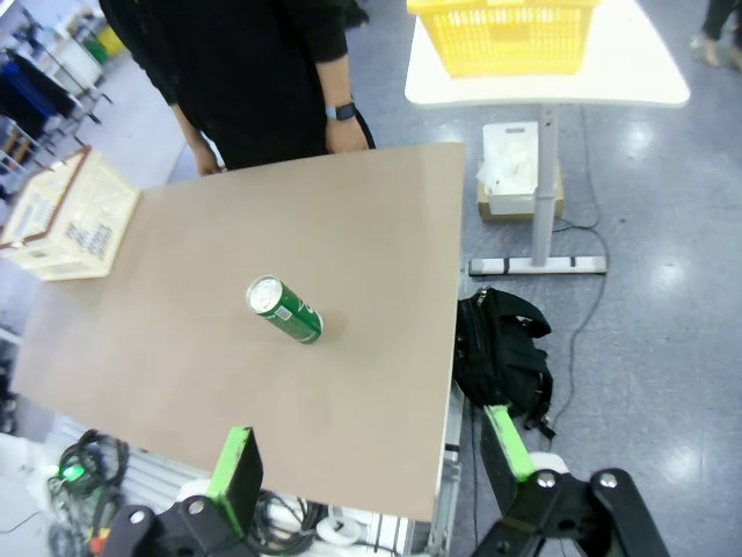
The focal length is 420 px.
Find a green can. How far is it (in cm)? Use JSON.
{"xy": [271, 298], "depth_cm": 52.1}
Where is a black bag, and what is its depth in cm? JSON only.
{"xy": [501, 368], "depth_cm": 104.8}
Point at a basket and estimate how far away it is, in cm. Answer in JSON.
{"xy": [482, 37], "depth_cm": 66.5}
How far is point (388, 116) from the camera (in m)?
2.085
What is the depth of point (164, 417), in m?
0.655
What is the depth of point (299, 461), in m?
0.555
